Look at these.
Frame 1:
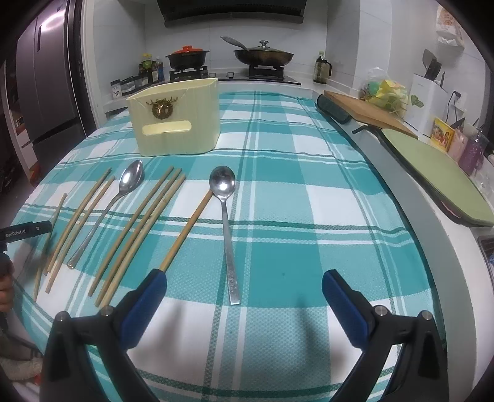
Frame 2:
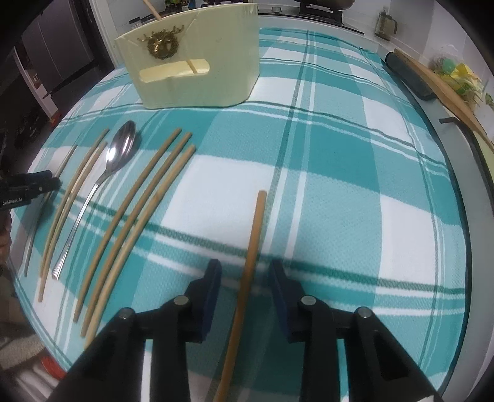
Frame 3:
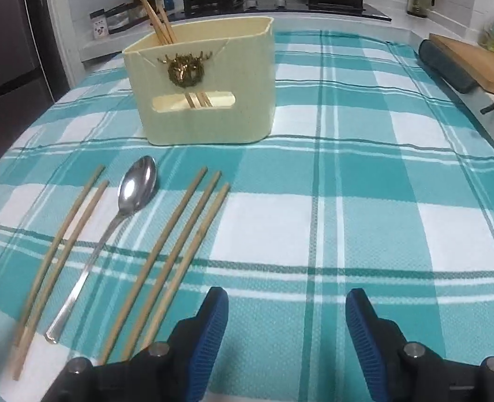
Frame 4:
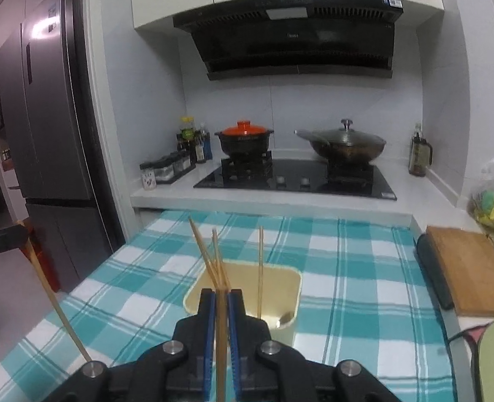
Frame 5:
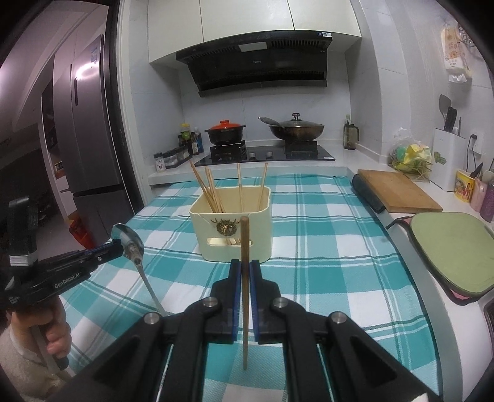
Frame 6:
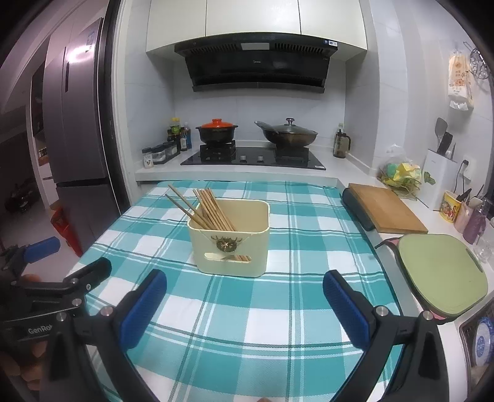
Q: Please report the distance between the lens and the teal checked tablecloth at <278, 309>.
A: The camera is 32.7 centimeters from the teal checked tablecloth at <278, 309>.
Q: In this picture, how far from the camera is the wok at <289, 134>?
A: 87.9 centimeters, roughly.
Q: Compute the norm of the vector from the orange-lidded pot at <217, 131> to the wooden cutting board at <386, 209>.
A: approx 89.1 centimeters
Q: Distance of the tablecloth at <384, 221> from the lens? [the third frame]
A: 22.6 centimeters or so.
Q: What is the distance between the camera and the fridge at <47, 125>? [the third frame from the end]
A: The fridge at <47, 125> sits about 90.4 centimeters away.
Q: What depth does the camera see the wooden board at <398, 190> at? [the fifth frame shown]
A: About 43.7 centimeters.
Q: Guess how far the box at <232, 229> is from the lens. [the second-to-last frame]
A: About 35.6 centimeters.
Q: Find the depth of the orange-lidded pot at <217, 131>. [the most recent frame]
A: Approximately 97.2 centimeters.
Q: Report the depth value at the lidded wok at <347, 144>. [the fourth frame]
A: I'd say 84.1 centimeters.
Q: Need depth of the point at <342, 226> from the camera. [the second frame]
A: Roughly 13.1 centimeters from the viewpoint.
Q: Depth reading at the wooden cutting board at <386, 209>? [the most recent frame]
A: Roughly 48.7 centimeters.
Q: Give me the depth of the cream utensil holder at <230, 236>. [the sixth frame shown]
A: I'd estimate 34.4 centimeters.
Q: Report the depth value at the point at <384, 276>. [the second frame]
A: That's 11.1 centimeters.
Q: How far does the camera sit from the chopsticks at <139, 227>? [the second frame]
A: Roughly 13.8 centimeters.
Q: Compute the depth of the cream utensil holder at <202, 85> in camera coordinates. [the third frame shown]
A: Depth: 27.6 centimeters.
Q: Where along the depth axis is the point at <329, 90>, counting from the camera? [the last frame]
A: It's about 101.8 centimeters away.
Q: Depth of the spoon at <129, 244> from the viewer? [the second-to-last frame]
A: Depth: 20.6 centimeters.
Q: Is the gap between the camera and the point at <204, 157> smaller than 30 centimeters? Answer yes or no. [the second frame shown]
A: Yes
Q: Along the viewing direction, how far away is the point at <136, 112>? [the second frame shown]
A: I'd say 21.8 centimeters.
